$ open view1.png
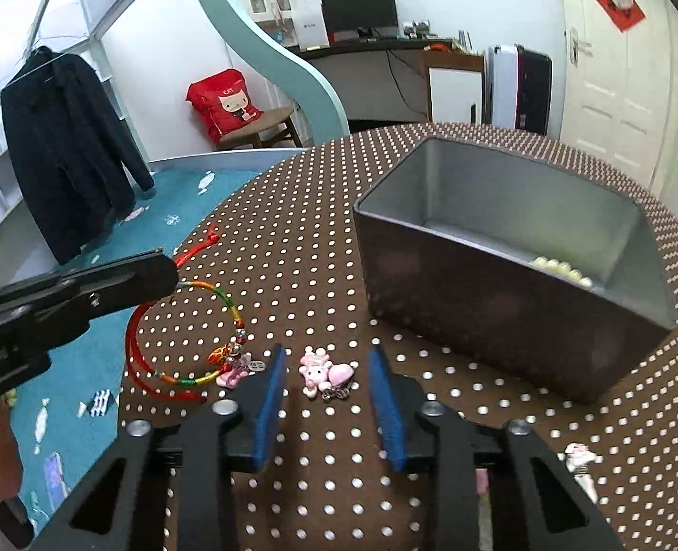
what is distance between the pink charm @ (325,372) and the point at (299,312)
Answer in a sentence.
The pink charm @ (325,372) and the point at (299,312) are 4.6 cm apart.
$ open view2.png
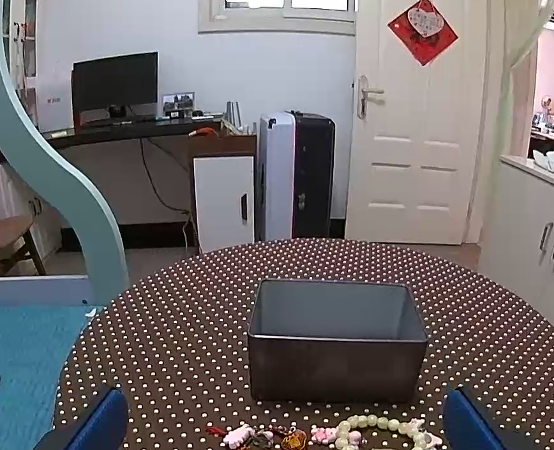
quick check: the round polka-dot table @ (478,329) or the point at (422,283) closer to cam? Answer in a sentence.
Of the round polka-dot table @ (478,329) and the point at (422,283), the lower depth value goes to the round polka-dot table @ (478,329).
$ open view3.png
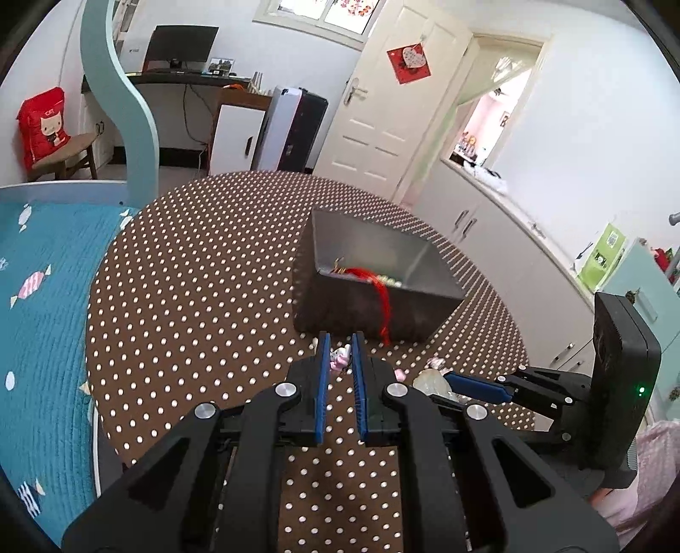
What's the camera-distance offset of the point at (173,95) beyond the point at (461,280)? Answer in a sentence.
Behind the point at (461,280), at a greater camera distance, sits the point at (173,95), by 94.9 cm.
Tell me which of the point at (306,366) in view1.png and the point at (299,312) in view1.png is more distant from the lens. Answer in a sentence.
Between the point at (306,366) in view1.png and the point at (299,312) in view1.png, the more distant from the lens is the point at (299,312) in view1.png.
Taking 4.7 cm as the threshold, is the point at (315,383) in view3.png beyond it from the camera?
Yes.
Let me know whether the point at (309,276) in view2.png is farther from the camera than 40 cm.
Yes.
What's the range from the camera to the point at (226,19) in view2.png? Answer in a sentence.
Along the camera's viewing axis, the point at (226,19) in view2.png is 204.4 cm out.
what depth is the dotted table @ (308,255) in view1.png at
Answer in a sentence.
From the look of it, the dotted table @ (308,255) in view1.png is 20.6 cm from the camera.
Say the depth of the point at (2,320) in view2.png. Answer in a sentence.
The z-distance from the camera to the point at (2,320) in view2.png is 82.5 cm.
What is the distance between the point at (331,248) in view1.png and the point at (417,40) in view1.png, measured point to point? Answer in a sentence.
Going straight from the point at (331,248) in view1.png to the point at (417,40) in view1.png covers 158.8 cm.
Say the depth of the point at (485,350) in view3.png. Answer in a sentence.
The estimated depth of the point at (485,350) in view3.png from the camera is 28.5 cm.
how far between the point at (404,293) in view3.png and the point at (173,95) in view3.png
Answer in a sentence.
Going straight from the point at (404,293) in view3.png to the point at (173,95) in view3.png covers 224.6 cm.
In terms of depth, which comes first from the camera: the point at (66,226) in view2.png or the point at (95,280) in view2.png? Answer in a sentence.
Between the point at (95,280) in view2.png and the point at (66,226) in view2.png, the nearer to the camera turns out to be the point at (95,280) in view2.png.
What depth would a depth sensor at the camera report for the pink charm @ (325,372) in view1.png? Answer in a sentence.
The pink charm @ (325,372) in view1.png is at a depth of 13.8 cm.
